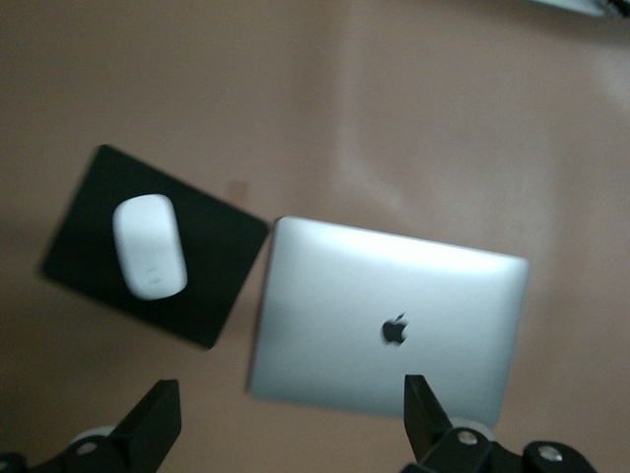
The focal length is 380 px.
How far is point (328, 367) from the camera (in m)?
0.440
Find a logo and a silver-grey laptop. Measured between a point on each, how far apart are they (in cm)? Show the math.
Logo: pixel (392, 329), depth ≈ 44.4 cm
Silver-grey laptop: pixel (366, 307), depth ≈ 44.0 cm
Difference across the image ≈ 4.0 cm
Depth difference = 44.4 − 44.0 = 0.4 cm
Distance = √(difference across the image² + depth difference²) = √(4.0² + 0.4²) = 4.0 cm
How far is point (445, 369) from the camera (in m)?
0.453
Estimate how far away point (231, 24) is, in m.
0.415
